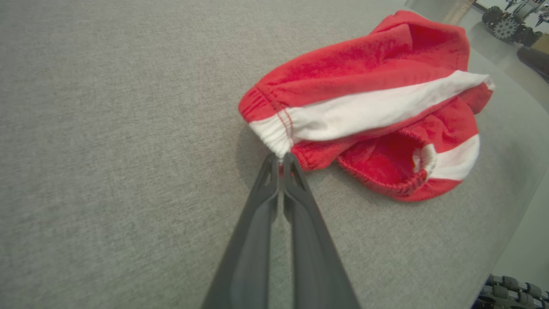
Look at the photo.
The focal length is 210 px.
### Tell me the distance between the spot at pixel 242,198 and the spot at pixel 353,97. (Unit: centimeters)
9.6 cm

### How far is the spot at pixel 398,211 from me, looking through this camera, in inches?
5.9 in

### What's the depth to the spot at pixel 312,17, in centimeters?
29.1 cm

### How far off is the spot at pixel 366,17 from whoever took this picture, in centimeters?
34.9 cm

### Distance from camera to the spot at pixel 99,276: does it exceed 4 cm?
Yep

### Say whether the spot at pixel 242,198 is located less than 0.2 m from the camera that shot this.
Yep

